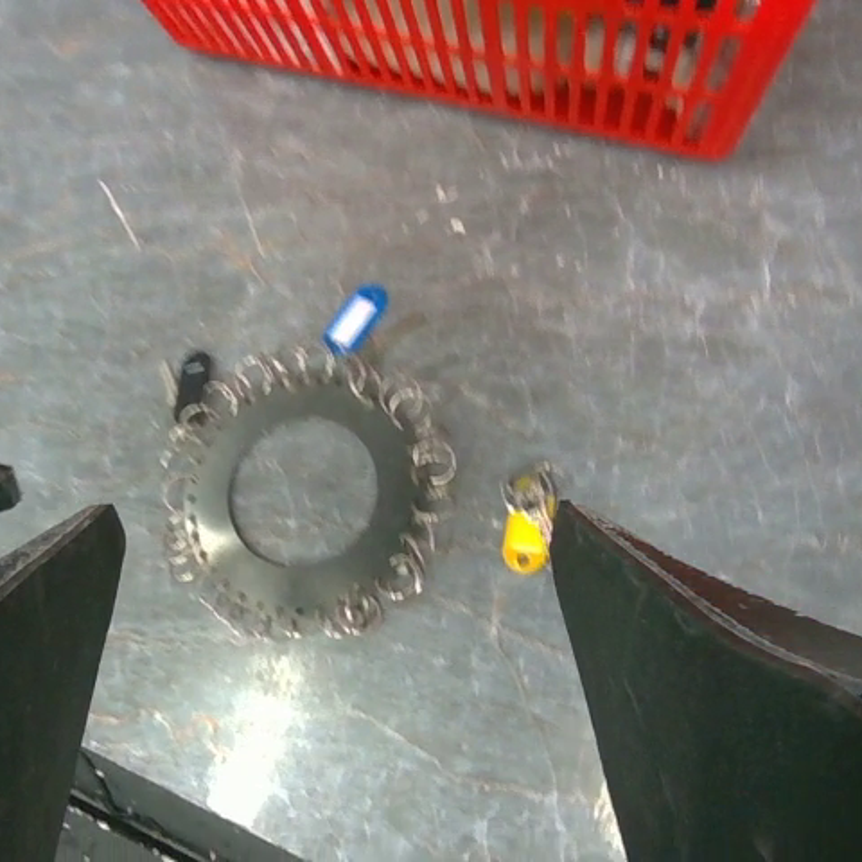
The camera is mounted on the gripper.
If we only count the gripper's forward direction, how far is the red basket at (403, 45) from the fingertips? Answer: Roughly 36.4 centimeters.
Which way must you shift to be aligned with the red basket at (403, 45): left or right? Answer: Right, that's it.
